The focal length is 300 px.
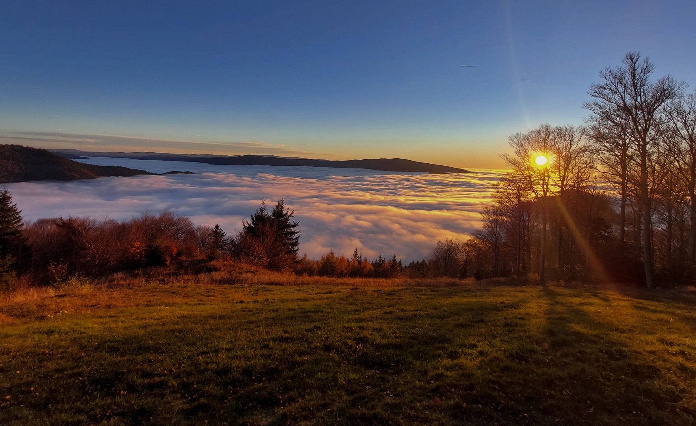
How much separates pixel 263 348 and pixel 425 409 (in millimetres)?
4292

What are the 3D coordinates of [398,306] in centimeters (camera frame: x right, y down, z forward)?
(218, 402, 1288)

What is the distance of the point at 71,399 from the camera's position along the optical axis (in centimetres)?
541

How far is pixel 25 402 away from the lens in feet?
17.2

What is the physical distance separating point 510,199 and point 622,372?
2739 centimetres

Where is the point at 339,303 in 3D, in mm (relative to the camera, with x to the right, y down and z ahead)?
(-369, 4117, 13664)

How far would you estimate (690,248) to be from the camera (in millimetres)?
23219

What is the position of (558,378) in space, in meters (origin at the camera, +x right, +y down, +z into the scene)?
(4.32, 3.40, 6.13)

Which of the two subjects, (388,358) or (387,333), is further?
(387,333)

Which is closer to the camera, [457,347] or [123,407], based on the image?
[123,407]

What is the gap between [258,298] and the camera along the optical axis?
15.4 m

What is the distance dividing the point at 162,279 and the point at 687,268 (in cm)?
3571

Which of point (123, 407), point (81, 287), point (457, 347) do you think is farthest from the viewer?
point (81, 287)

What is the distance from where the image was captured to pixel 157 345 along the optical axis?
7.93m

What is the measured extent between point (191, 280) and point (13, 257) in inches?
1067

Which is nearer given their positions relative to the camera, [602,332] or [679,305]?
[602,332]

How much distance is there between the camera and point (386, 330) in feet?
30.1

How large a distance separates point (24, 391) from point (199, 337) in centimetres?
347

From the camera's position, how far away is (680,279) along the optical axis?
63.3ft

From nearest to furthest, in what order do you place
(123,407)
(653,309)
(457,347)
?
1. (123,407)
2. (457,347)
3. (653,309)

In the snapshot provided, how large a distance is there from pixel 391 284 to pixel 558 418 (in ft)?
53.2

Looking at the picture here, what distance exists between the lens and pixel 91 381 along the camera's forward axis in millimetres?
6070

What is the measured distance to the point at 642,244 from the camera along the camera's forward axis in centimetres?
2594
